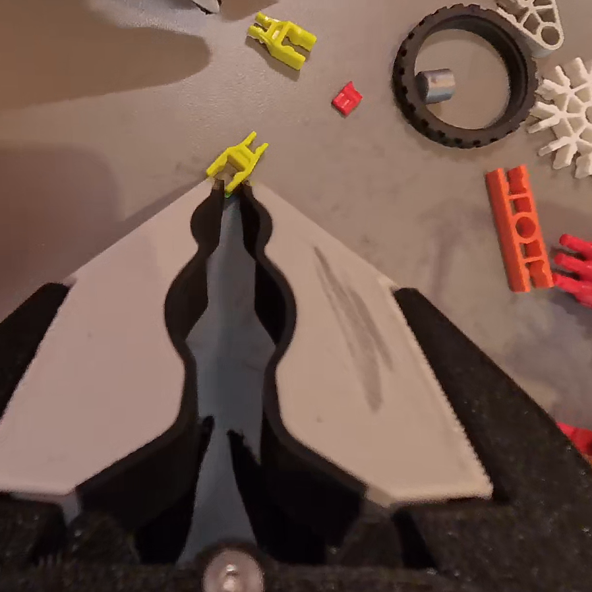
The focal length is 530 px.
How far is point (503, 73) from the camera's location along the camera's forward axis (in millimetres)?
173

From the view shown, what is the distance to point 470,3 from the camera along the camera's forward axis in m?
0.171

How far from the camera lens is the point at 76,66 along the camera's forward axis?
0.463 ft

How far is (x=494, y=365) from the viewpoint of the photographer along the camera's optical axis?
8.6cm

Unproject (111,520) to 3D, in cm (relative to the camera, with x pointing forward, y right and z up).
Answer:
(6.0, -2.1, -2.5)

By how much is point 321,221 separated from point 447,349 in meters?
0.078

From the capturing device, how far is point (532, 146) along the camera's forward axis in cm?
17.5

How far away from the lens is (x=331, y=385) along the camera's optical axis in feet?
0.261

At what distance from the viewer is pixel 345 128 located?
0.160m

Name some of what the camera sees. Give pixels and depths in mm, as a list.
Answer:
- bench [29,89]: 138 mm
- small yellow clip [238,158]: 147 mm

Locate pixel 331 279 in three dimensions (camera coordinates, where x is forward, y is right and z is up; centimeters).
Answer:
(10.0, 0.6, 0.4)

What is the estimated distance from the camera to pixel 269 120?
15.5 centimetres
